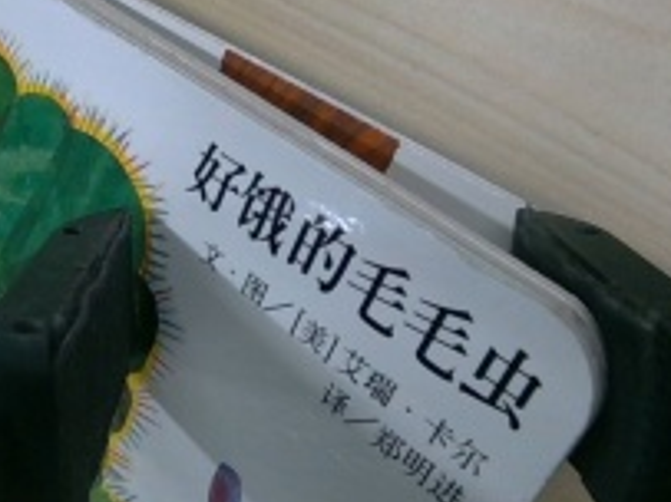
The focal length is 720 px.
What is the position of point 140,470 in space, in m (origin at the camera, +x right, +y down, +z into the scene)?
(-0.029, 0.032, 0.105)

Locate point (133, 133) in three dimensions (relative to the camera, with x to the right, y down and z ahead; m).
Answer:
(-0.028, -0.016, 0.096)

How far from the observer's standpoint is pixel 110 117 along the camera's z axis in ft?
0.322

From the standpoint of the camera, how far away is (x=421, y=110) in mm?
168

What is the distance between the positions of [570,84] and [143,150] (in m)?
0.104

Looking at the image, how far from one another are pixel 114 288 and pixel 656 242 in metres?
0.112

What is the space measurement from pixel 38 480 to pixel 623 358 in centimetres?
6.0

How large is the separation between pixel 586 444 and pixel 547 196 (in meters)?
0.083

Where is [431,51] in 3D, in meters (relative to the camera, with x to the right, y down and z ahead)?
(0.022, -0.047, 0.170)

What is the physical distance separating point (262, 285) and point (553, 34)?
0.108m

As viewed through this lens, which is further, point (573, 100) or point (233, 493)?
point (573, 100)

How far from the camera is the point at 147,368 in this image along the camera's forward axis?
4.01 inches

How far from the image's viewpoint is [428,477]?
82mm

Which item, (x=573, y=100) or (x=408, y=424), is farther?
(x=573, y=100)

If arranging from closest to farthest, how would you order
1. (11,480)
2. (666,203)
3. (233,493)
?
(11,480) → (233,493) → (666,203)

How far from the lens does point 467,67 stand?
0.550 feet

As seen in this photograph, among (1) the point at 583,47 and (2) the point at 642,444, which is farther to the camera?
(1) the point at 583,47

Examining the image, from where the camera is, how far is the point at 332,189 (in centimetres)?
8.3

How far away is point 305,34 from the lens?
0.179 metres

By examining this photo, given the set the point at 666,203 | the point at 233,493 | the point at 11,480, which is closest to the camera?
the point at 11,480

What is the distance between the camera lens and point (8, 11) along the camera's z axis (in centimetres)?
11.0

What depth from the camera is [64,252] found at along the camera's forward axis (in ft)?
0.271
